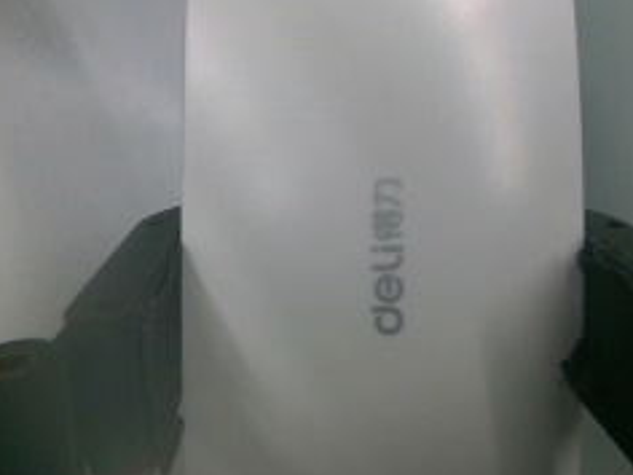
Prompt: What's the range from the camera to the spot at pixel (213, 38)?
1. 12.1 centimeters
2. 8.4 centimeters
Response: 2

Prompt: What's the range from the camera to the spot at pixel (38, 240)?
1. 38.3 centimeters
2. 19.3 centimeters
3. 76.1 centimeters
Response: 2

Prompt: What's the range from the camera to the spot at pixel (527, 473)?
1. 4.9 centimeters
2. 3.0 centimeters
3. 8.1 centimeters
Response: 3

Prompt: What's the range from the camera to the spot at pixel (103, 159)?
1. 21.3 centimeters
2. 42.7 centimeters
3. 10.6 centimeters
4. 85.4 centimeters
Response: 1

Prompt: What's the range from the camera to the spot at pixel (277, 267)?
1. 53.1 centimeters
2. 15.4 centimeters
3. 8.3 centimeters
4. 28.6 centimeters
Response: 3

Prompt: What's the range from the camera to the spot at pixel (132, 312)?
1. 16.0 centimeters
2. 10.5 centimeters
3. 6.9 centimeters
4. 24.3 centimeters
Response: 3

